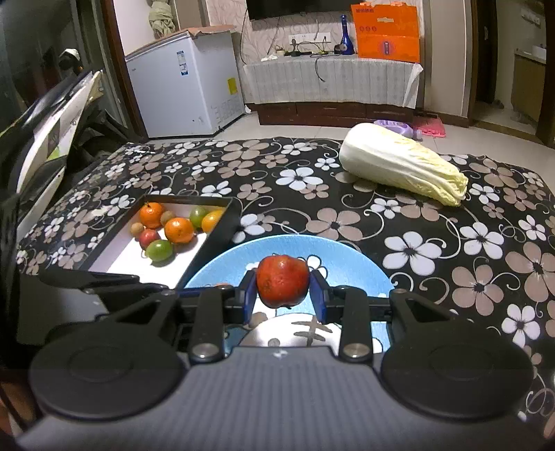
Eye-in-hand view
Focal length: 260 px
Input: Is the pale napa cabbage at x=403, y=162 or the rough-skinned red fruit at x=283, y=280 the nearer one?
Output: The rough-skinned red fruit is the nearer one.
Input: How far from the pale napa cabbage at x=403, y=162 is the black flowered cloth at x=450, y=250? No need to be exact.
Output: About 5 inches apart.
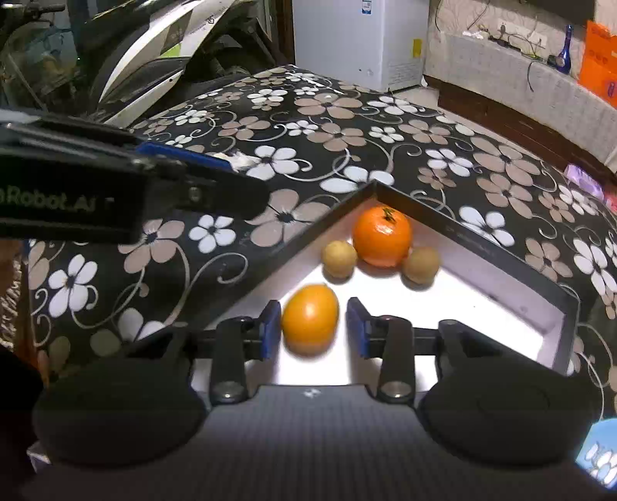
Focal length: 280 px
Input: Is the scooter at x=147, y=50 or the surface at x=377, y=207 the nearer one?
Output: The surface at x=377, y=207 is the nearer one.
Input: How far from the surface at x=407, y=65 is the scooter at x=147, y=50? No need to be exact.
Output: About 63 inches apart.
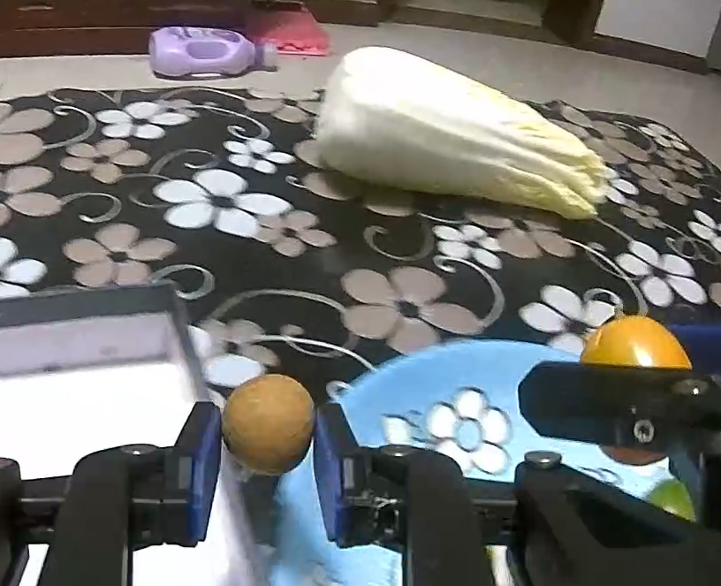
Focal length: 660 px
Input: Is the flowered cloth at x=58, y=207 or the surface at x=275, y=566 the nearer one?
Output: The surface at x=275, y=566 is the nearer one.
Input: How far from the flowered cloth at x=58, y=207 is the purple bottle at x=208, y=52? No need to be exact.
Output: About 52 inches apart.
